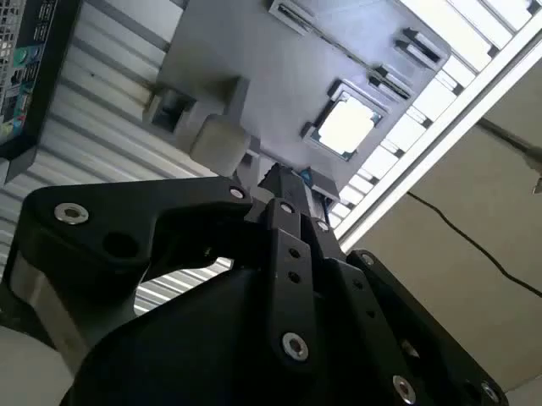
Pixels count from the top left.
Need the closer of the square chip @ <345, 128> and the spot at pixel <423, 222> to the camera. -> The square chip @ <345, 128>.
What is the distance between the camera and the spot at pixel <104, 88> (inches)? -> 12.5 in.
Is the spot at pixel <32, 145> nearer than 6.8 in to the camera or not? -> No.
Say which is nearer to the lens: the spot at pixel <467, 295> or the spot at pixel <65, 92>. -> The spot at pixel <65, 92>.
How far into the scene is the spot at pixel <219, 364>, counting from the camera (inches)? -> 2.5 in.
